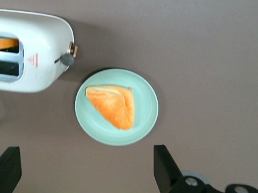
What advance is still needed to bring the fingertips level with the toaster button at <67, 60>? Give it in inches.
The approach depth from the fingertips to the toaster button at <67, 60> is about 10.5 in.

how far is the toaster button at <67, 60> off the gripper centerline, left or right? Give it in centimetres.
The lateral shift required before the jaws line up with the toaster button at <67, 60> is 5.7 cm to the left.

